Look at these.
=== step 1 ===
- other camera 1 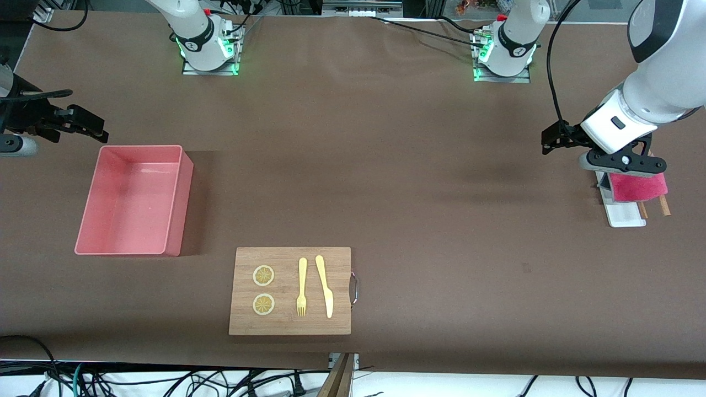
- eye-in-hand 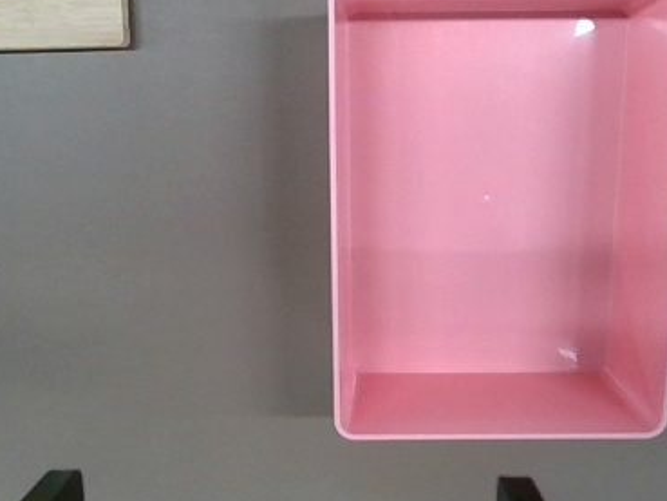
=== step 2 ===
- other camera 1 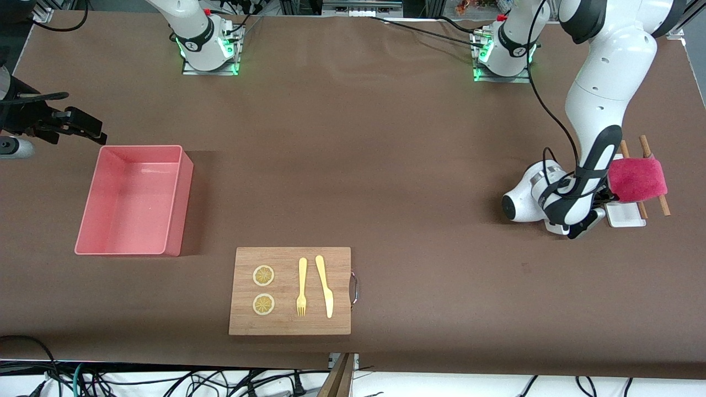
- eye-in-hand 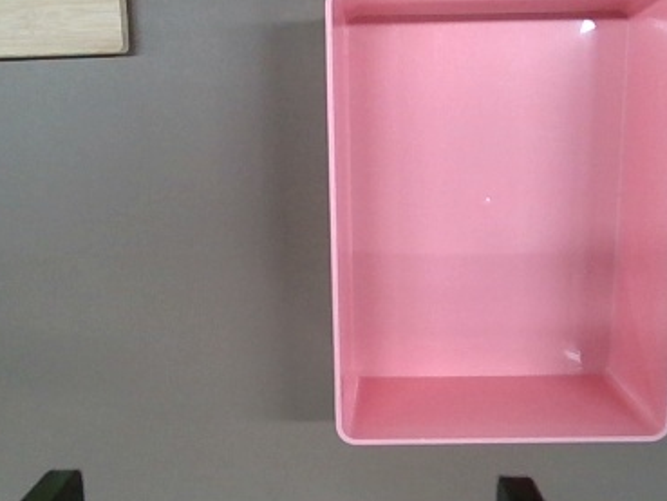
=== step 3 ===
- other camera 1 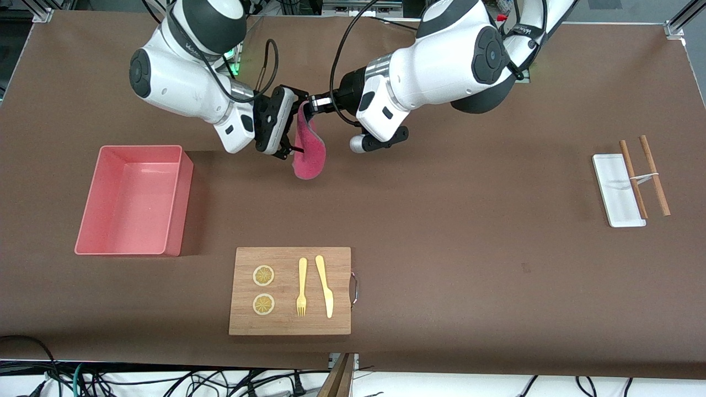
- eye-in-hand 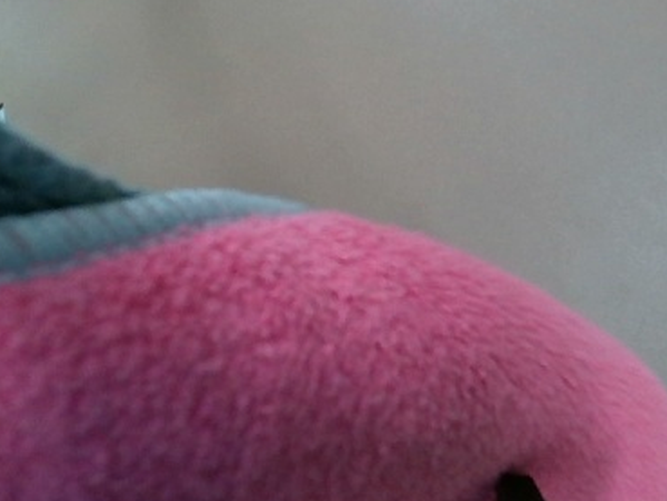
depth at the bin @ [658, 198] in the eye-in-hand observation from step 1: 49.6 centimetres
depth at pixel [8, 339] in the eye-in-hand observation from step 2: 61.0 centimetres
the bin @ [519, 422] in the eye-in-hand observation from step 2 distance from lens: 52.4 centimetres
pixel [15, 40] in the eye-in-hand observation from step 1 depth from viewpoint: 54.4 centimetres
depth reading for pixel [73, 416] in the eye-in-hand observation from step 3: 10.0 centimetres
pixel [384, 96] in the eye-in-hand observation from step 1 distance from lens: 55.4 centimetres
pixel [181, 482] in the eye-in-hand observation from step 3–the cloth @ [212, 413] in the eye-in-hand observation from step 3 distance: 1.2 centimetres
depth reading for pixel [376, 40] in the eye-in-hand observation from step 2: 54.3 centimetres
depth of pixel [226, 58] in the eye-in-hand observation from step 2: 55.0 centimetres
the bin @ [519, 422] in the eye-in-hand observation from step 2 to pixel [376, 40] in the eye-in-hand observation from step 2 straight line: 31.1 centimetres
